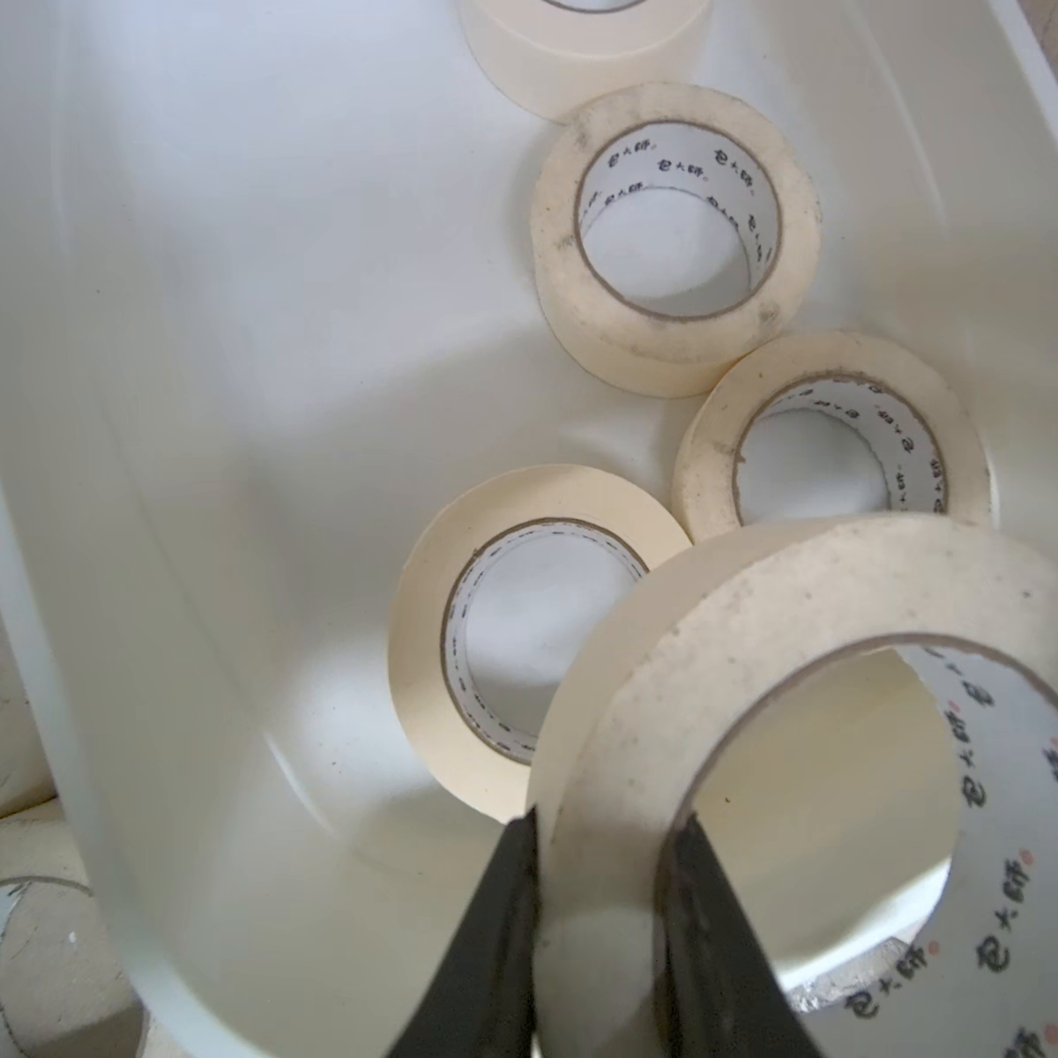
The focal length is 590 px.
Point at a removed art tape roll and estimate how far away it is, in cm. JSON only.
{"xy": [658, 137], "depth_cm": 24.3}
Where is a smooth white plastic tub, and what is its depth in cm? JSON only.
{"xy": [212, 200], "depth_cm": 25.5}
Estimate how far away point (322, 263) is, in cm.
25.6
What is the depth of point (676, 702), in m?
0.082
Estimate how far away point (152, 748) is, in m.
0.162
